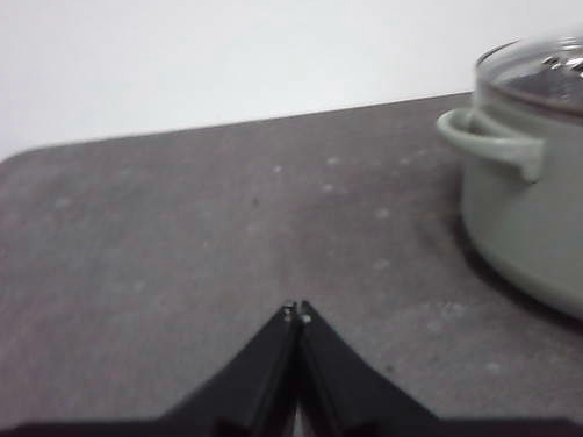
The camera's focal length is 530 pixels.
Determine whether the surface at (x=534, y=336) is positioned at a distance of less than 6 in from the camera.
no
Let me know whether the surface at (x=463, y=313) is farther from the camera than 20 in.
no
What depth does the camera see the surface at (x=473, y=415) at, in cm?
about 27.7 cm
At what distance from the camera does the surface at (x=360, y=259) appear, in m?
about 0.417 m
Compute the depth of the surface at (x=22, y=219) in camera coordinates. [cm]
about 54.7 cm
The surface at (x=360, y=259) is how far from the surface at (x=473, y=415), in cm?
about 16.2 cm
